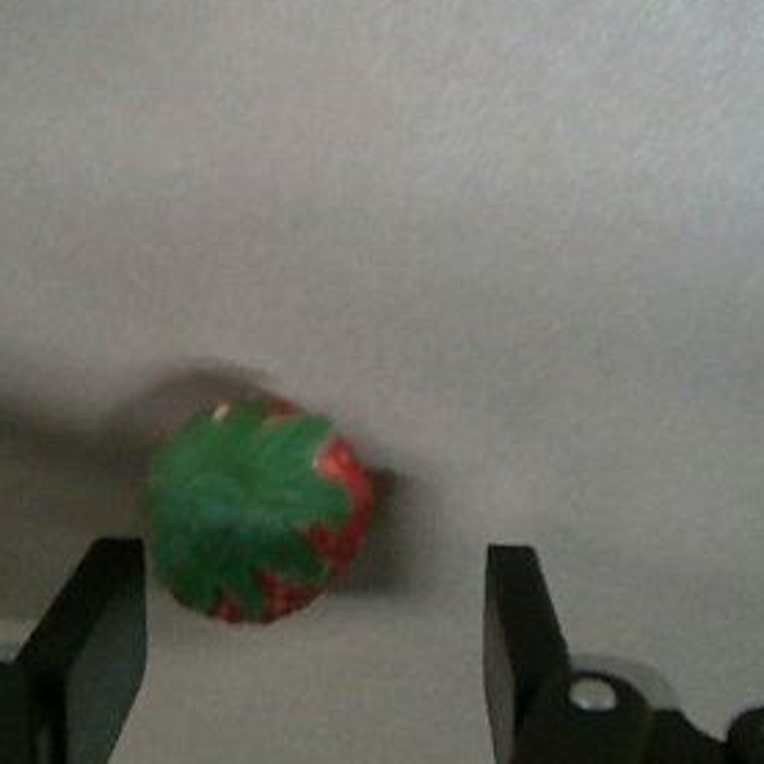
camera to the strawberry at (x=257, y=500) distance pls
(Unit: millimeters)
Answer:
138 mm
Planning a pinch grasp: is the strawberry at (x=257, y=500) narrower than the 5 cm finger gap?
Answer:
Yep
